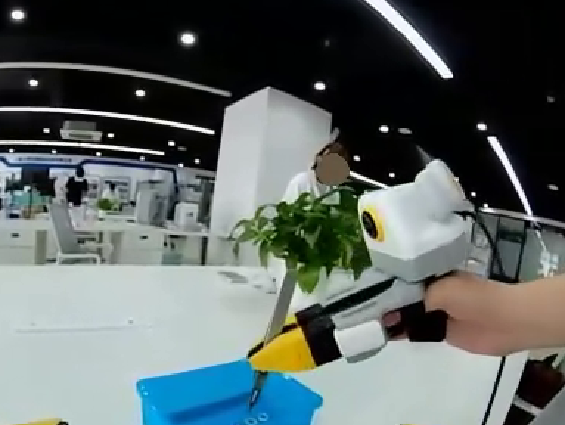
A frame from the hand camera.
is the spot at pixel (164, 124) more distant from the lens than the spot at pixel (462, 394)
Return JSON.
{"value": true}

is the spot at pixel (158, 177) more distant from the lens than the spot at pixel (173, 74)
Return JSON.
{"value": true}

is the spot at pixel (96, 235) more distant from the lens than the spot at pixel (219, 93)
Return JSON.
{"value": false}

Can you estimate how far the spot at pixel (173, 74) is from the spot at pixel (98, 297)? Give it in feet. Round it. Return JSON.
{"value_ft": 11}

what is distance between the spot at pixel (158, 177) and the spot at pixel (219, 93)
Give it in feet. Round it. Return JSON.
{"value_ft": 6}

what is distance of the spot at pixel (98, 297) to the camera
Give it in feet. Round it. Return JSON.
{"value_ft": 2}

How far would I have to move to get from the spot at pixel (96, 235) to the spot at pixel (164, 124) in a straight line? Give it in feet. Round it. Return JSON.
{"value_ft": 10}

